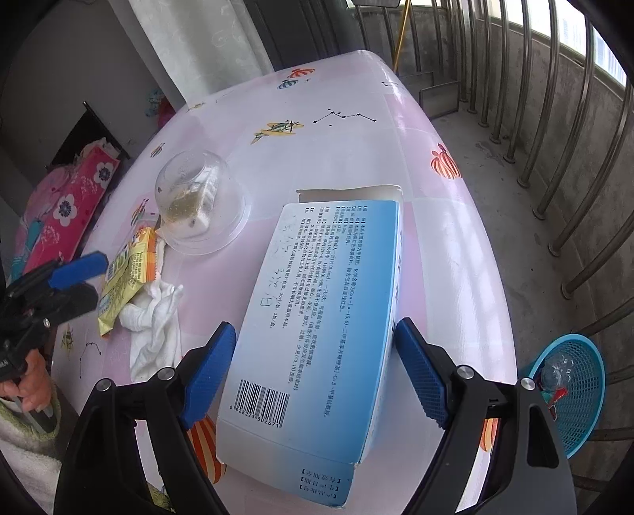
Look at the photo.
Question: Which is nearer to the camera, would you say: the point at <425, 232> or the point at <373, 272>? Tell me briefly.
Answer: The point at <373, 272>.

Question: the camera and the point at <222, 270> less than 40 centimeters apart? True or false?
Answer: true

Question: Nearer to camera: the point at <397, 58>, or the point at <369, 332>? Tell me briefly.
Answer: The point at <369, 332>, by the look of it.

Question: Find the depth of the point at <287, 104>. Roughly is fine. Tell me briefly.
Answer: It's roughly 32 centimeters from the lens.

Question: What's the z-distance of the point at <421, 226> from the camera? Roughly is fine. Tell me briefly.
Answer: Roughly 15 centimeters.

